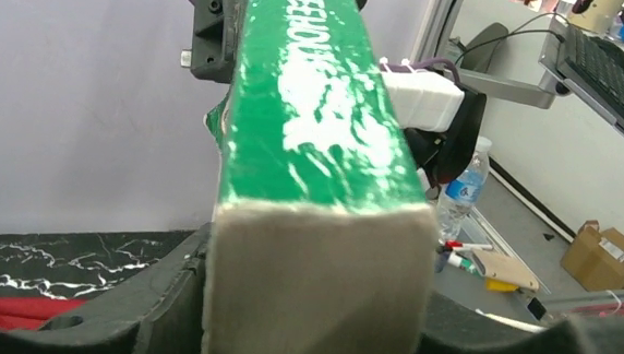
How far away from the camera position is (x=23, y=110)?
635 mm

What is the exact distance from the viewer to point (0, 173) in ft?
2.212

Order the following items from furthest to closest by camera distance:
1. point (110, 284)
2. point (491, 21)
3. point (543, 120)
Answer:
point (491, 21)
point (543, 120)
point (110, 284)

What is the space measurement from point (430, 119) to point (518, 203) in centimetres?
254.7

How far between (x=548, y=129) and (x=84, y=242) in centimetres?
265.5

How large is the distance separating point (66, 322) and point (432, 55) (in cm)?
75.9

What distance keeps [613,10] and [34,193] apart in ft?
9.243

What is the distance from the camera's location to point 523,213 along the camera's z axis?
2728 millimetres

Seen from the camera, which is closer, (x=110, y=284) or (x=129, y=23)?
(x=110, y=284)

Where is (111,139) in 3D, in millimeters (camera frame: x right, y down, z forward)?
(-303, -57, 697)

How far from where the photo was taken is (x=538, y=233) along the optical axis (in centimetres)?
257.7

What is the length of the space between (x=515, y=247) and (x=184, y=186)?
207.7cm

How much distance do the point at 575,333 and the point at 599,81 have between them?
691 millimetres

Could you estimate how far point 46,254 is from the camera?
2.276 ft

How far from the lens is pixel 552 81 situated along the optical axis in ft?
2.569

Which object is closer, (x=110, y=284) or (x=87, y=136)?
(x=110, y=284)

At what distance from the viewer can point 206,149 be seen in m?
0.759

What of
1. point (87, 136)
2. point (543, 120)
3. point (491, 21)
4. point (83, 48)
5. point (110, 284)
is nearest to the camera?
point (110, 284)

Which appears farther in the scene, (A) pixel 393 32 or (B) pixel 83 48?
(A) pixel 393 32

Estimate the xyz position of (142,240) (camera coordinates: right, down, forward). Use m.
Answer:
(-0.045, 0.017, 0.122)

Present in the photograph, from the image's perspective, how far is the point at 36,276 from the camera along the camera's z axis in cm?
65.6

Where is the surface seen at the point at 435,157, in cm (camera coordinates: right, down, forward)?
(14.6, -2.3, 56.9)

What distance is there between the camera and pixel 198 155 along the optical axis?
760mm
